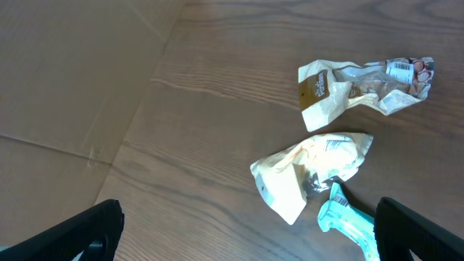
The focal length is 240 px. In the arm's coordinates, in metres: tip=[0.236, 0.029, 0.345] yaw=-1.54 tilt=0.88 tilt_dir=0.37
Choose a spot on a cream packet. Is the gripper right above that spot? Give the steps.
Cream packet: pixel (386, 84)
Going straight down, the gripper lands at: (308, 217)
Offset right in the picture ≈ 0.146 m
Offset up in the picture ≈ 0.203 m
Picture right, in the arm's axes = (cos(yaw), sin(yaw)) = (cos(-1.54), sin(-1.54)) = (0.031, -1.000)
Picture up, in the arm's axes = (-sin(yaw), cos(yaw)) = (1.000, 0.031)
Move = offset right × picture right + offset up × picture up = 0.146 × (0.031, -1.000) + 0.203 × (1.000, 0.031) = (0.208, -0.140) m
Target = tip + move = (0.236, 0.029) + (0.208, -0.140) = (0.444, -0.111) m
Length of the move = √(0.208² + (-0.140)²) = 0.251 m
Lined up (within 0.02 m)? 0.251 ≥ 0.02, so no
